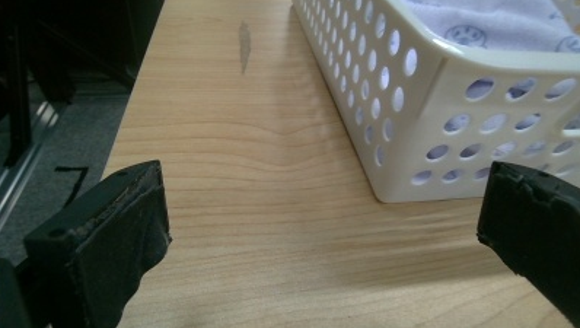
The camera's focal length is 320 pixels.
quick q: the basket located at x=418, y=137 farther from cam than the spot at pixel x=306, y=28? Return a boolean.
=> False
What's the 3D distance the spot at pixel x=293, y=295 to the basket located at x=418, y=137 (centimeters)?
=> 7.5 cm.
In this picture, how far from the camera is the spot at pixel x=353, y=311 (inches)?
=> 4.5 in.
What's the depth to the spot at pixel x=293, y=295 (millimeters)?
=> 117 mm.
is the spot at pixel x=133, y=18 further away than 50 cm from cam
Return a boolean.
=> True
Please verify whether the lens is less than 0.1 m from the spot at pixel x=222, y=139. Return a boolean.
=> False
